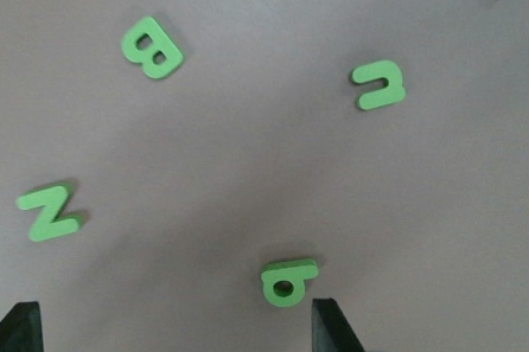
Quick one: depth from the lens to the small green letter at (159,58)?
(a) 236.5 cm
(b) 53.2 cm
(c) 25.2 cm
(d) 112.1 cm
c
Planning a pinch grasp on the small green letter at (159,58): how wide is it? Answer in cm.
2.2 cm.
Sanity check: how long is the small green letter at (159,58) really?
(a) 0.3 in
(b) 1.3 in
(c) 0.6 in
b
